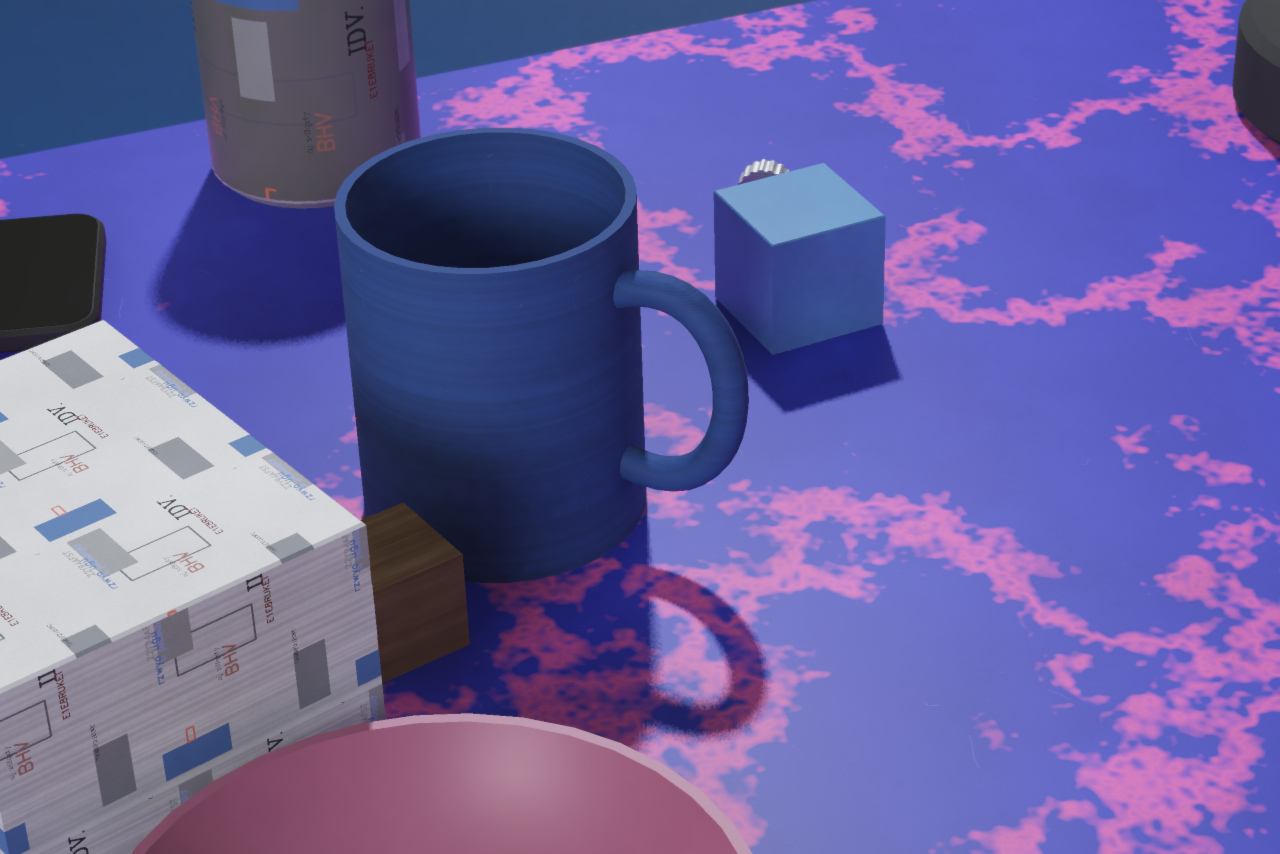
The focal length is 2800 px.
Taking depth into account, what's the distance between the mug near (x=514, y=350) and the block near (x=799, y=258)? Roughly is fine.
150 millimetres
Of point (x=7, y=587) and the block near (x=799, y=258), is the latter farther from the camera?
yep
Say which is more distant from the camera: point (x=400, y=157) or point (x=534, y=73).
point (x=534, y=73)
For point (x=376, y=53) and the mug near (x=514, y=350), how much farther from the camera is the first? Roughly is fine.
201 millimetres
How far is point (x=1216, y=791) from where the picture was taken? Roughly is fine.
700 millimetres
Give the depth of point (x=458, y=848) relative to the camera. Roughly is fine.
671 millimetres
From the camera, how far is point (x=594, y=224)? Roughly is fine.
794 millimetres
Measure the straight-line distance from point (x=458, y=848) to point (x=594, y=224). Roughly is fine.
203 millimetres
